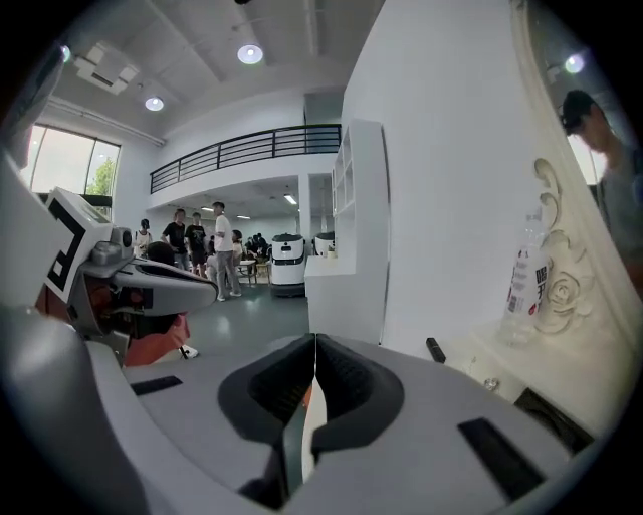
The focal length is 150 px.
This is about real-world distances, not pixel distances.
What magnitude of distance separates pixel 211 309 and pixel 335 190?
2.515 meters

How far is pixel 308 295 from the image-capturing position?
1.065 m

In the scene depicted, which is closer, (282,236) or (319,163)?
(282,236)

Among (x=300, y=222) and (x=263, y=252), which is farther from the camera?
(x=263, y=252)

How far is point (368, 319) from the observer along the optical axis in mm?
1098

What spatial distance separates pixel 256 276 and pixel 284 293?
1470mm

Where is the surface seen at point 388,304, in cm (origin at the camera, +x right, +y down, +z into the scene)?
(51.1, 31.2, 102.8)

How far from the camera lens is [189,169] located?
2802 millimetres

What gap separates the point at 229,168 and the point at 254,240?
1.914 metres

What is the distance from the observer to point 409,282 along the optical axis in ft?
2.470

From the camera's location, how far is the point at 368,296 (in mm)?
1063

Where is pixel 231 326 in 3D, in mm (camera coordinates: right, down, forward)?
(-1083, 810, 1664)

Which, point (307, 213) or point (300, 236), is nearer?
point (300, 236)

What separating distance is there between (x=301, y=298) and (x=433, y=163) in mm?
2380

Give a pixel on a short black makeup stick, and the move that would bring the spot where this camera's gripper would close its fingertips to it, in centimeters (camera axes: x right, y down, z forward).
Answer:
[436,348], offset (26.6, 13.7, 14.9)

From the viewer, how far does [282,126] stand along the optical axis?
2.714 m

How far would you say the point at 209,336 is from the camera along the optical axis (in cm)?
142.0

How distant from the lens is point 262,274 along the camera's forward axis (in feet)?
11.913

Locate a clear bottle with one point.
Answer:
(523,269)
